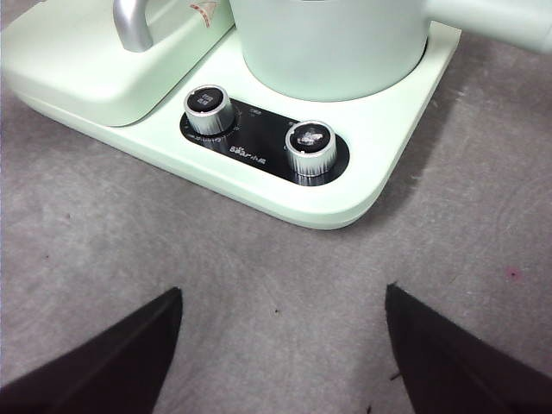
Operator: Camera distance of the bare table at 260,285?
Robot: 28.2 cm
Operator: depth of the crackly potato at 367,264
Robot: Not visible
